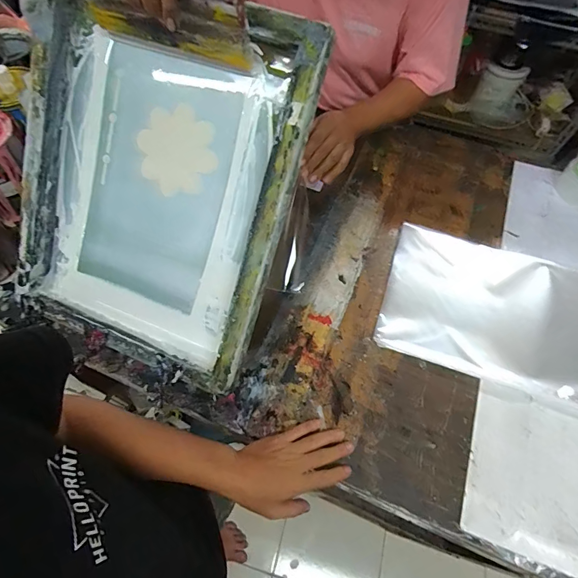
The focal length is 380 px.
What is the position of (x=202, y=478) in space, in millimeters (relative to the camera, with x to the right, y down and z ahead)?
(-103, 227, 458)

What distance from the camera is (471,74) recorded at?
4.891 feet

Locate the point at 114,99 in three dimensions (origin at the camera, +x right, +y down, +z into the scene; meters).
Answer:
(-0.233, -0.252, 0.502)

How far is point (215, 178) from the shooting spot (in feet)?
1.661

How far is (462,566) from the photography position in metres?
1.204

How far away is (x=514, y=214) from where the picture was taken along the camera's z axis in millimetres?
754

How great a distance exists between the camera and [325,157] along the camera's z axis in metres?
0.627

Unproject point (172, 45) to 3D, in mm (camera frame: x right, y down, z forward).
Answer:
(-139, -289, 447)

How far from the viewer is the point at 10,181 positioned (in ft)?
2.078

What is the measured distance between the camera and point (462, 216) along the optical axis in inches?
29.73

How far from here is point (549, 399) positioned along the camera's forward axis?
22.44 inches

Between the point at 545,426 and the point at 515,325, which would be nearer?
the point at 545,426

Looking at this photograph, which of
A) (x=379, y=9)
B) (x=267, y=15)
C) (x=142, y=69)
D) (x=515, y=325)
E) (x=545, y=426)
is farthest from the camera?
(x=379, y=9)

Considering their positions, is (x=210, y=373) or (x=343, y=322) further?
(x=343, y=322)

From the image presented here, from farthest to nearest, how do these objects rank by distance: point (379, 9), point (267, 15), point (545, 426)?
point (379, 9) > point (545, 426) > point (267, 15)

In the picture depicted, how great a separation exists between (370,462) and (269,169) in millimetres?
409

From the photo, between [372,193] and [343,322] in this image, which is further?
[372,193]

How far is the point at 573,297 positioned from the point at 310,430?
1.605 feet

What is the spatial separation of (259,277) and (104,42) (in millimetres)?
372

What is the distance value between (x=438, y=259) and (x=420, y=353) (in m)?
0.171

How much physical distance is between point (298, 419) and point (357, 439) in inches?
3.42

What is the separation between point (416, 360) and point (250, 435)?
0.913 ft

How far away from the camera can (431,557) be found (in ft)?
4.069
